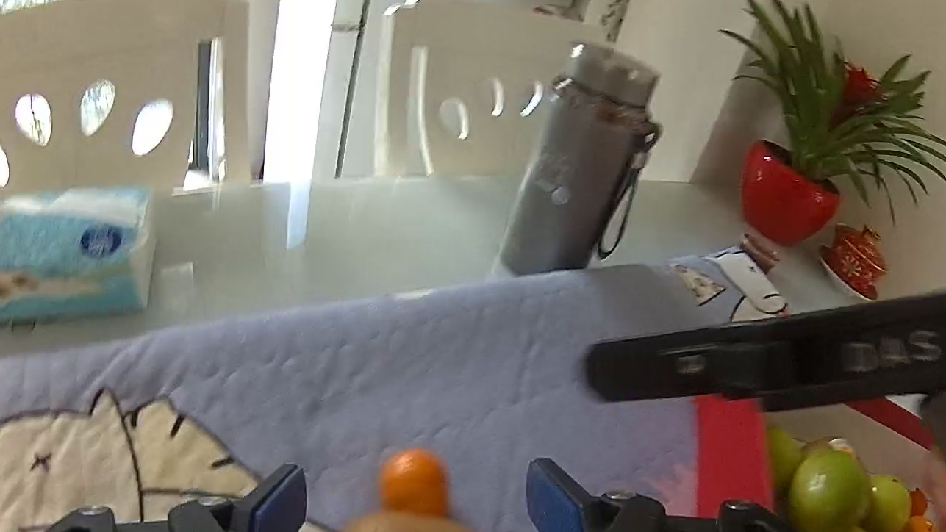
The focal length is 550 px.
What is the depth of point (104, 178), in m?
0.456
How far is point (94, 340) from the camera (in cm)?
30.2
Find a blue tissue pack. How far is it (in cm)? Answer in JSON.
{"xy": [59, 253], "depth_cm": 28.4}
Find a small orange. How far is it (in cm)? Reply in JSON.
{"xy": [413, 480], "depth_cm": 22.3}
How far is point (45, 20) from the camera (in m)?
0.345
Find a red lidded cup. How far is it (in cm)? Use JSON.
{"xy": [855, 261], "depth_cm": 56.0}
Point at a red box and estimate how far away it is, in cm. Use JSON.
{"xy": [727, 452], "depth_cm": 26.2}
